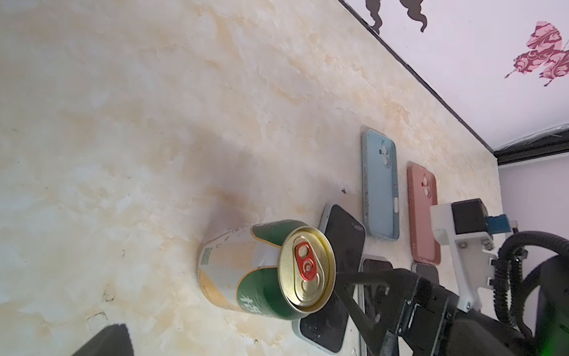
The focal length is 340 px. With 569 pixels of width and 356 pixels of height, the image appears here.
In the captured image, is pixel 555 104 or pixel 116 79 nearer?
pixel 116 79

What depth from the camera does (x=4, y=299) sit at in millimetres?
222

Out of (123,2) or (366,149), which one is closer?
(123,2)

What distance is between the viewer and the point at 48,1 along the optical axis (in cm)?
26.2

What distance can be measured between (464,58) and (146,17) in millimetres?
619

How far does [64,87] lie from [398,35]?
1.892 ft

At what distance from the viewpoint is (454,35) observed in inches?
24.47

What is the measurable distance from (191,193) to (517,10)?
618mm

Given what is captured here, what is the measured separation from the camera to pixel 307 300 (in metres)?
0.235

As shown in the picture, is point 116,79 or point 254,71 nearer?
point 116,79

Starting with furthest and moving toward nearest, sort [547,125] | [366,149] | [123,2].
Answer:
[547,125], [366,149], [123,2]

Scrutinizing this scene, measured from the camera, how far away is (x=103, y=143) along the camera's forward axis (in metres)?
0.273

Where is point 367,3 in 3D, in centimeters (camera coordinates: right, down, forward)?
(15.0, -29.3, 58.1)

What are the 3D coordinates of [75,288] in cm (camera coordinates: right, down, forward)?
(-14.9, 7.3, 24.7)

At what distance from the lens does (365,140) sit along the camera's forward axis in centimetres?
49.8

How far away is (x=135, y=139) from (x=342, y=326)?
0.957 ft

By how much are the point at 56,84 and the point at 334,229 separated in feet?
1.019

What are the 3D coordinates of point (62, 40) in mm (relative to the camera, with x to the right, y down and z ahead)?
(-178, -104, 265)

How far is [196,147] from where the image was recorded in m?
0.326

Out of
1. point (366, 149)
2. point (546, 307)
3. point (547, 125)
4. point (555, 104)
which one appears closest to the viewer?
point (546, 307)

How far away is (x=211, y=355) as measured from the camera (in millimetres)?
303

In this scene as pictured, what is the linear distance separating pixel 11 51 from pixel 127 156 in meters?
0.105

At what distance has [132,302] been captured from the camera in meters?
0.269
